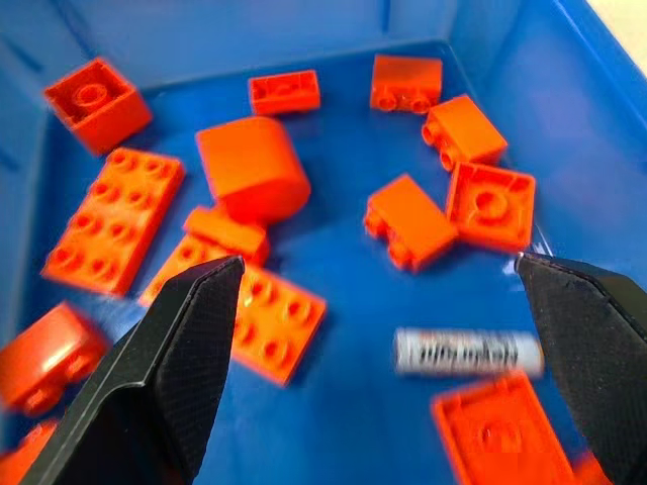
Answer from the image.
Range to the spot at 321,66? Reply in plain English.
The scene depth at the spot at 321,66 is 205 mm.

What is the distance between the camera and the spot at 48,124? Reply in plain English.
From the viewpoint of this photo, the spot at 48,124 is 189 mm away.

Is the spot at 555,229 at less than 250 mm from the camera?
Yes.

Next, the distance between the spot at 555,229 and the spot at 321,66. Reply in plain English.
Taking depth into account, the spot at 555,229 and the spot at 321,66 are 135 mm apart.

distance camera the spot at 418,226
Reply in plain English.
The spot at 418,226 lies at roughly 148 mm from the camera.

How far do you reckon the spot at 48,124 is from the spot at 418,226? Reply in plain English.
The distance from the spot at 48,124 to the spot at 418,226 is 180 mm.

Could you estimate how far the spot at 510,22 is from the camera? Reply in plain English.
The distance between the camera and the spot at 510,22 comes out to 155 mm.

